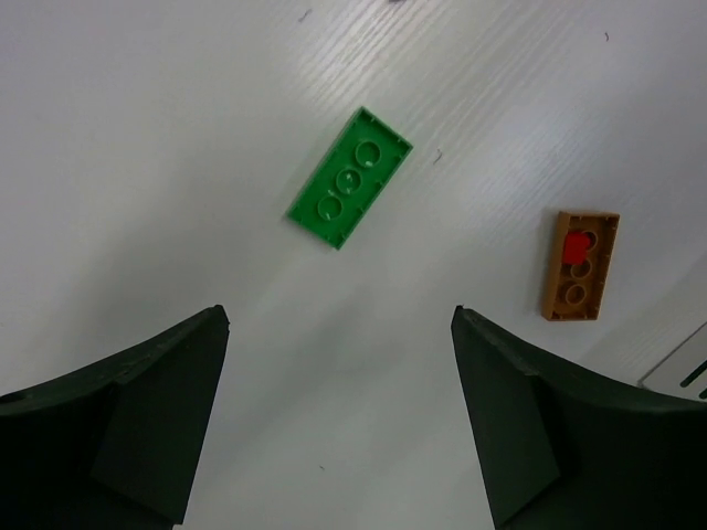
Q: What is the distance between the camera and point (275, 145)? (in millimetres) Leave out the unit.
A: 212
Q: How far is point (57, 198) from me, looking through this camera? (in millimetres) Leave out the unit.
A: 205
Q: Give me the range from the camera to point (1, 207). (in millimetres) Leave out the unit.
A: 203
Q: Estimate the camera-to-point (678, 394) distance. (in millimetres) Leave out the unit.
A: 282
